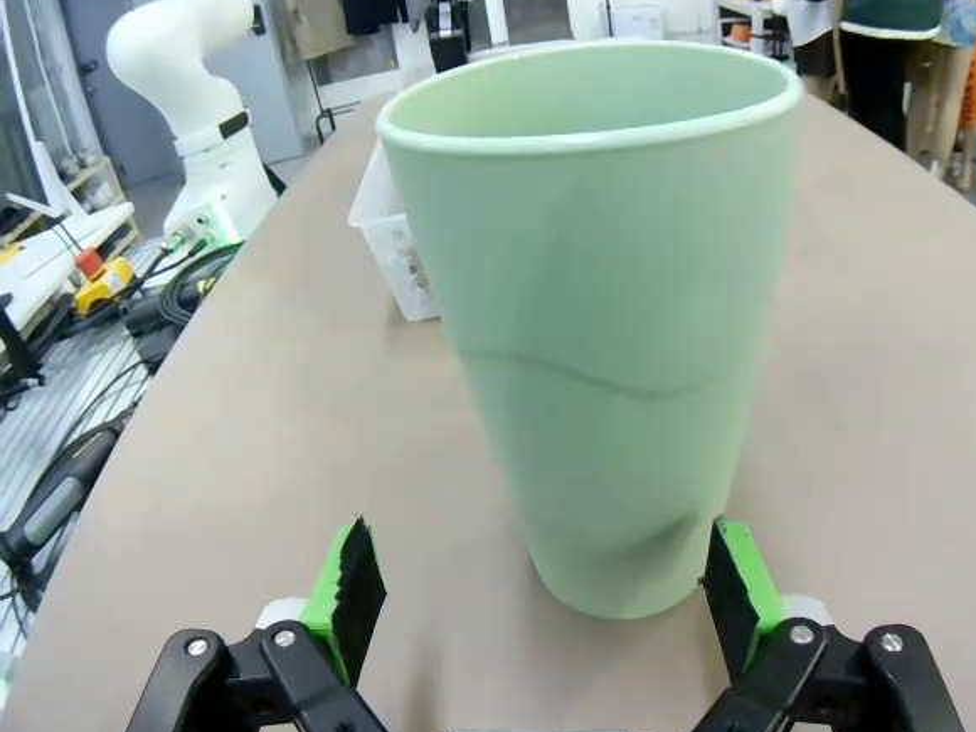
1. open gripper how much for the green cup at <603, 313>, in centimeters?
About 7.2 cm, judging by the image.
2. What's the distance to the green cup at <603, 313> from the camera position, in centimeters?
That's 10.7 cm.
